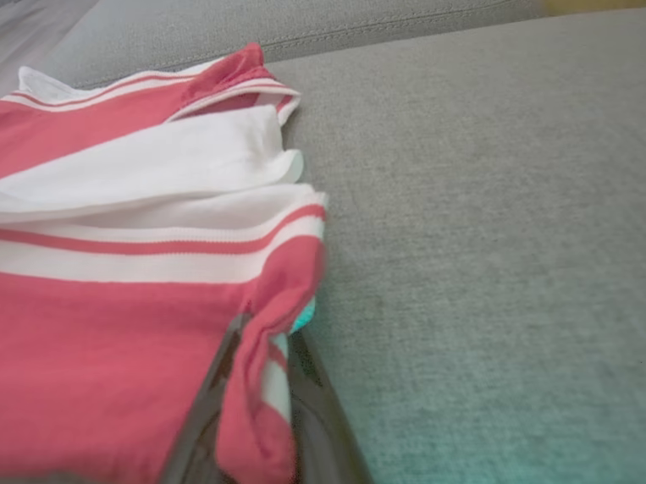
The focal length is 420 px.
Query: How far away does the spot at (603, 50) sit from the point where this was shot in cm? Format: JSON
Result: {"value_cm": 21.6}
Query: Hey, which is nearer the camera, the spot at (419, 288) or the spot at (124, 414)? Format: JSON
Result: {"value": "spot at (124, 414)"}
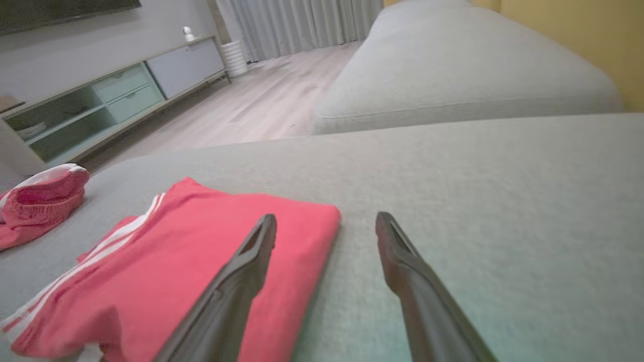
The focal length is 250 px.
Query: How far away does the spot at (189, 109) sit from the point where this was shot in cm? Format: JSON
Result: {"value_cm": 231.8}
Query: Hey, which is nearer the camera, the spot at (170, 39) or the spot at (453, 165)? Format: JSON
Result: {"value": "spot at (453, 165)"}
